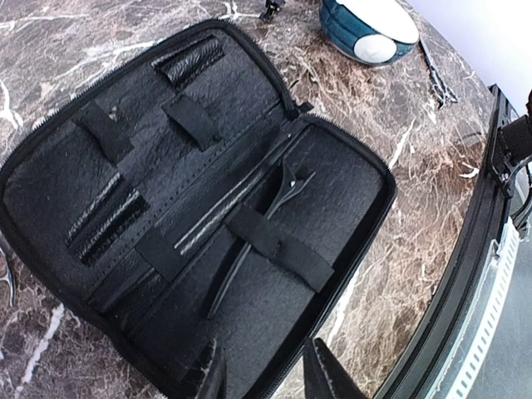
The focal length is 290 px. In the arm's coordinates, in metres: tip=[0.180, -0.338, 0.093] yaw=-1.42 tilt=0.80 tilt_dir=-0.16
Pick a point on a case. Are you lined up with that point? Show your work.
Case: pixel (200, 216)
Spot straight below the gripper: (230, 331)
Gap right in the image ≈ -0.019 m
Gap up in the image ≈ 0.070 m
Image right, in the arm's axes = (cos(yaw), sin(yaw)) = (cos(-1.42), sin(-1.42)) = (0.150, -0.989)
Image up, in the arm's axes = (-sin(yaw), cos(yaw)) = (0.989, 0.150)
Move = gap right · image right + gap up · image up = -0.019 · (0.150, -0.989) + 0.070 · (0.989, 0.150) = (0.066, 0.029) m
Goal = tip + move = (0.180, -0.338) + (0.066, 0.029) = (0.246, -0.309) m
Length of the move = √(0.066² + 0.029²) = 0.072 m
Lined up (within 0.02 m)? 0.072 ≥ 0.02, so no
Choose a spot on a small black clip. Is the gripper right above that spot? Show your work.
Small black clip: pixel (267, 18)
Spot straight below the gripper: (230, 331)
Gap right in the image ≈ 0.032 m
Gap up in the image ≈ 0.290 m
Image right, in the arm's axes = (cos(yaw), sin(yaw)) = (cos(-1.42), sin(-1.42)) = (0.150, -0.989)
Image up, in the arm's axes = (-sin(yaw), cos(yaw)) = (0.989, 0.150)
Move = gap right · image right + gap up · image up = 0.032 · (0.150, -0.989) + 0.290 · (0.989, 0.150) = (0.292, 0.012) m
Goal = tip + move = (0.180, -0.338) + (0.292, 0.012) = (0.472, -0.326) m
Length of the move = √(0.292² + 0.012²) = 0.292 m
Lined up (within 0.02 m)? 0.292 ≥ 0.02, so no
